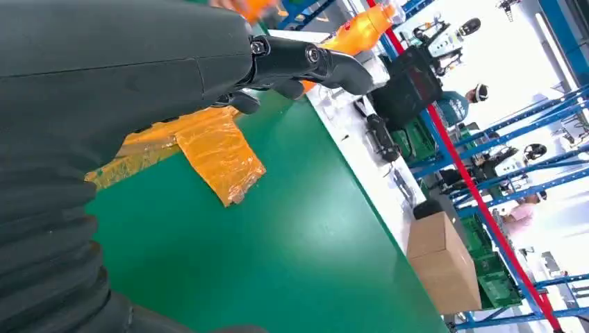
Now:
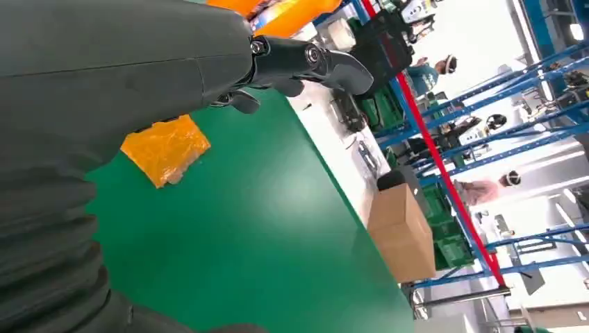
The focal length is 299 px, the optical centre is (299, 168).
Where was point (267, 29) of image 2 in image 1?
hidden
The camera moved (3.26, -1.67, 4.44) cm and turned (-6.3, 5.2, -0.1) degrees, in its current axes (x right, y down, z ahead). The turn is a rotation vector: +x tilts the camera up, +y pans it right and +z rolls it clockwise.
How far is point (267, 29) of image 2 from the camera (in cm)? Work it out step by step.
Match in image 1: hidden, so can't triangulate
Estimated depth ≈ 59.0 cm
